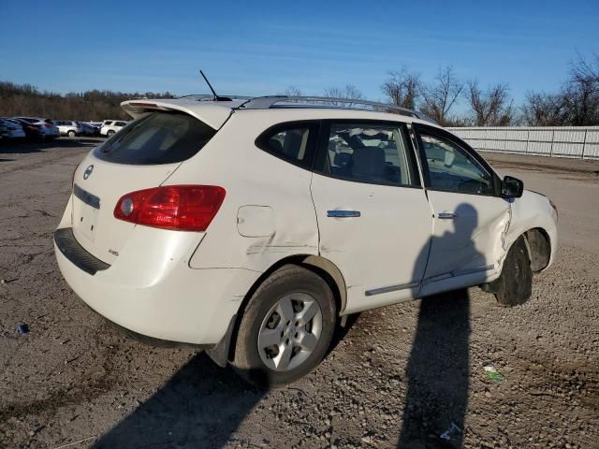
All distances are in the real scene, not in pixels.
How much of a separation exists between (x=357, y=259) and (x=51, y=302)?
2.75 meters

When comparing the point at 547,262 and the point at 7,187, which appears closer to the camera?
the point at 547,262

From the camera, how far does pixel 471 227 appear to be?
383 centimetres

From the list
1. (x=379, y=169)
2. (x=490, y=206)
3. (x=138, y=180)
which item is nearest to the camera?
(x=138, y=180)

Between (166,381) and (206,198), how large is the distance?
131 centimetres

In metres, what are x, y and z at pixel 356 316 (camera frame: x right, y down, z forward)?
(0.51, 0.83, 4.17)

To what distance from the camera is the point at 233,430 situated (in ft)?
8.46

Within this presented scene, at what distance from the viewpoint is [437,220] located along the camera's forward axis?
3.52 m

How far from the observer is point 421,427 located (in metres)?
2.68

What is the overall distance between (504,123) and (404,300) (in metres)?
60.9

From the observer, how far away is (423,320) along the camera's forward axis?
13.5 ft

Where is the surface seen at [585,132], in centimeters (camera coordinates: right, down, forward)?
(1728, -557, 2800)

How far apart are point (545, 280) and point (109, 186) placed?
15.6 feet

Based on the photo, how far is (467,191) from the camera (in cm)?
388

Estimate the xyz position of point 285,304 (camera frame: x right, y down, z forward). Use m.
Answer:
(-0.08, 0.49, 2.86)

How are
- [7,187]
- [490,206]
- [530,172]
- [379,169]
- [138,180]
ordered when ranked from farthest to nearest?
[530,172], [7,187], [490,206], [379,169], [138,180]

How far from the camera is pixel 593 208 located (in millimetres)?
10422

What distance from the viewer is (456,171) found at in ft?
12.9

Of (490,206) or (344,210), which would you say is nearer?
(344,210)

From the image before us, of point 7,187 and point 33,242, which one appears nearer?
point 33,242

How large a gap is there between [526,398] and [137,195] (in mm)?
2758

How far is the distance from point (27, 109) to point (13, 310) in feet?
276

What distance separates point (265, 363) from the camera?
286cm
